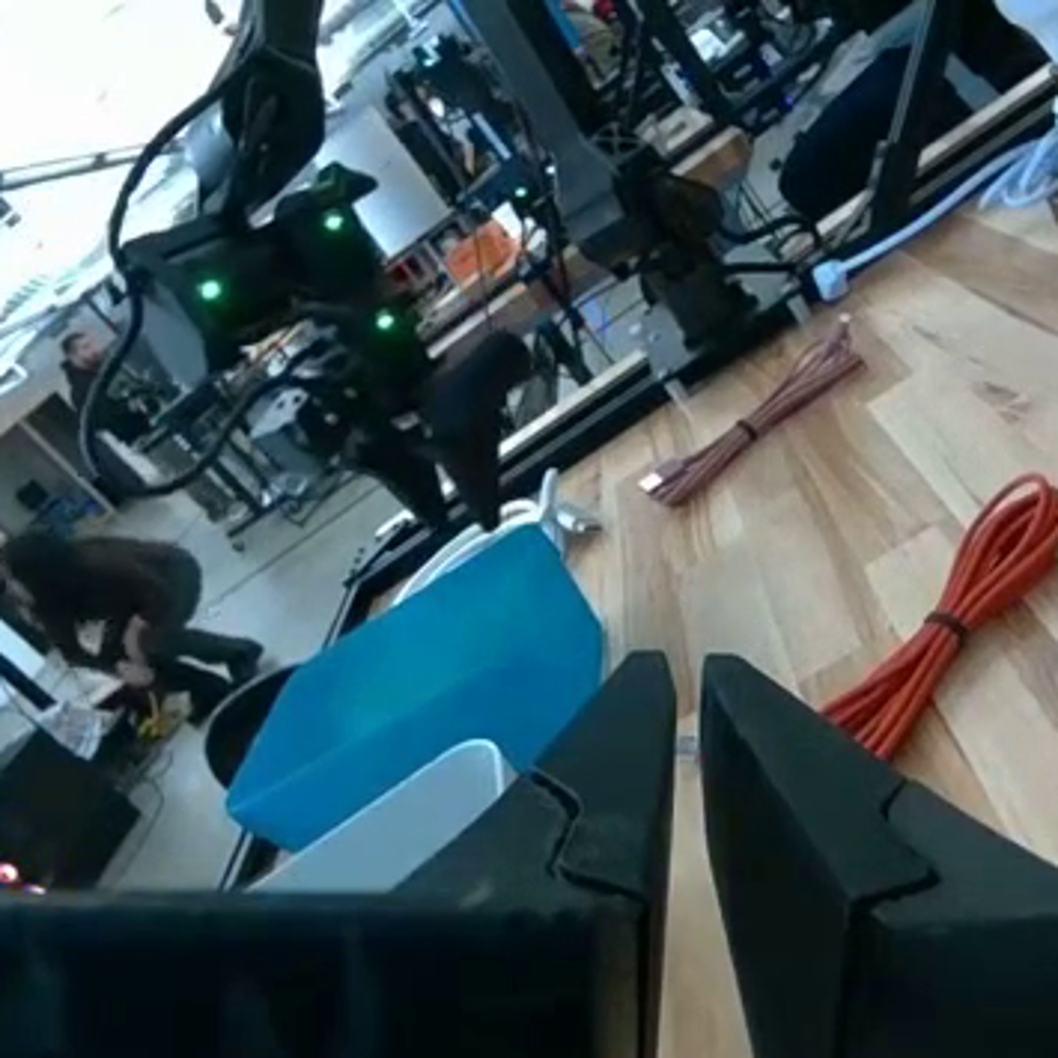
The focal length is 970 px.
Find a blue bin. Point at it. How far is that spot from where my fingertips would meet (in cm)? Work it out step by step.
Where the fingertips would meet: pixel (698, 714), depth ≈ 11.0 cm
Blue bin: pixel (439, 701), depth ≈ 42.4 cm
Forward = object depth - fingertip depth = 42.4 - 11.0 = 31.4 cm
Right of the fingertips ≈ -8.4 cm
Down from the fingertips ≈ 4.9 cm
Straight-line distance = √(forward² + right² + down²) = √(31.4² + (-8.4)² + 4.9²) = 32.9 cm
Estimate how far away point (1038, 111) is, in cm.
68.9
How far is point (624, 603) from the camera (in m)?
0.54
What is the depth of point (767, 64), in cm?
227.9
